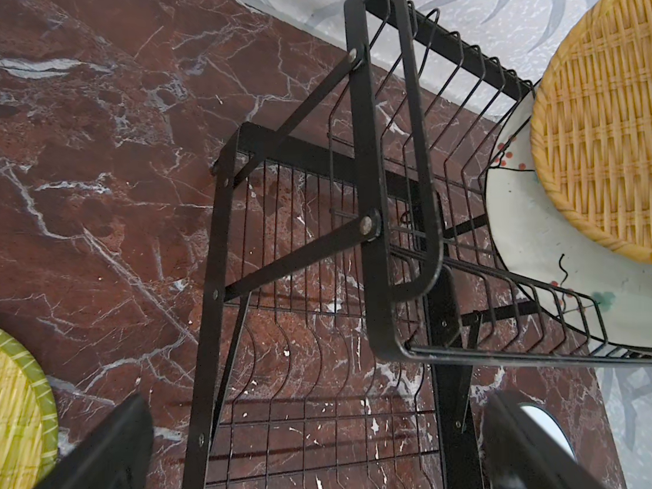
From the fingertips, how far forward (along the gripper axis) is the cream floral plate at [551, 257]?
Something like 17.7 cm.
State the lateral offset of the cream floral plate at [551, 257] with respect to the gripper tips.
Estimate: 17.2 cm to the right.
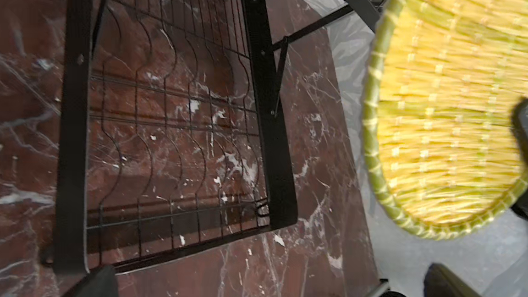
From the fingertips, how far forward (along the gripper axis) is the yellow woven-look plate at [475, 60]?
Something like 10.5 cm.
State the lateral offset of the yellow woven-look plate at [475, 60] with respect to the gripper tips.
Estimate: 11.7 cm to the right.
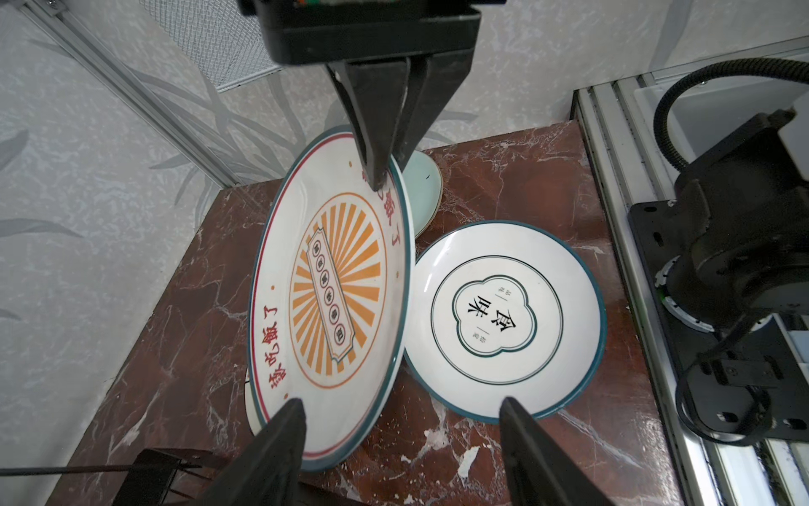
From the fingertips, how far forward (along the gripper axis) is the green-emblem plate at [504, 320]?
Something like 17.4 cm.
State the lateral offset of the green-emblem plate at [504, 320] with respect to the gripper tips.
Estimate: 10.7 cm to the right.
